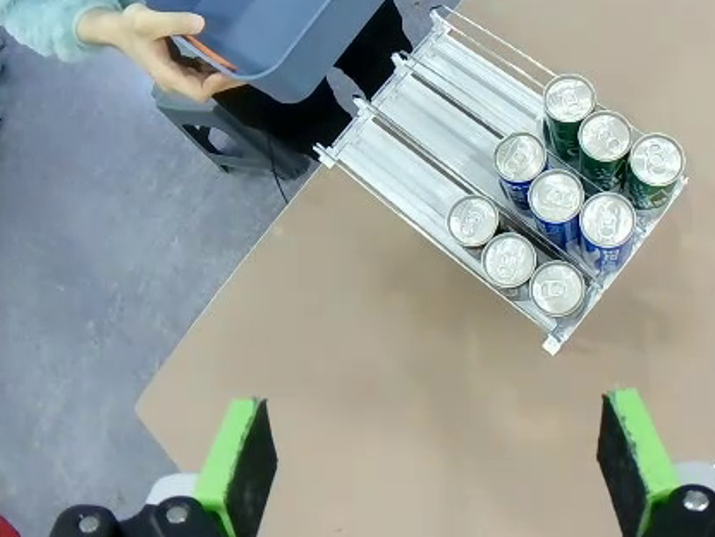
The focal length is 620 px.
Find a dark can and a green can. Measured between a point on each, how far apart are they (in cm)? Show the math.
Dark can: pixel (521, 152), depth ~ 55.6 cm
Green can: pixel (604, 135), depth ~ 56.6 cm
Offset across the image ~ 8.3 cm
Depth offset = 56.6 - 55.6 = 1.0 cm
Total distance = sqrt(offset across the image**2 + depth offset**2) = sqrt(8.3**2 + 1.0**2) = 8.4 cm
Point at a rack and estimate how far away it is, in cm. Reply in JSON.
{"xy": [418, 147], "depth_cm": 75.9}
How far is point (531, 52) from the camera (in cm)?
75.9
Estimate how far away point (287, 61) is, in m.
0.52
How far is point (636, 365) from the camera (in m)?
0.64
